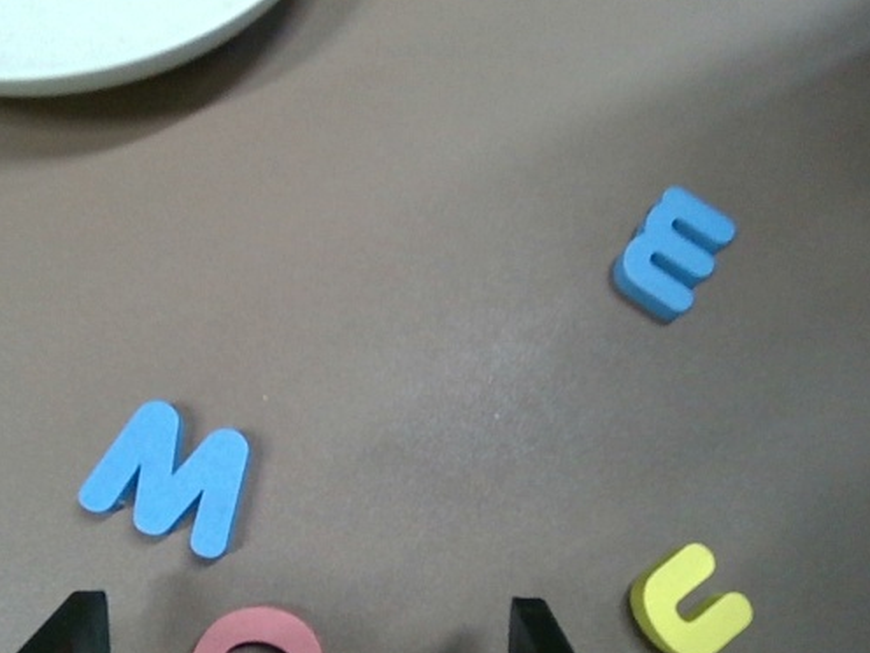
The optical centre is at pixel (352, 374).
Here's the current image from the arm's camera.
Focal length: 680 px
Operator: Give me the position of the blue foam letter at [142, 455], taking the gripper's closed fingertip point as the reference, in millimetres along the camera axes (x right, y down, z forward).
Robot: (-42, -42, 6)
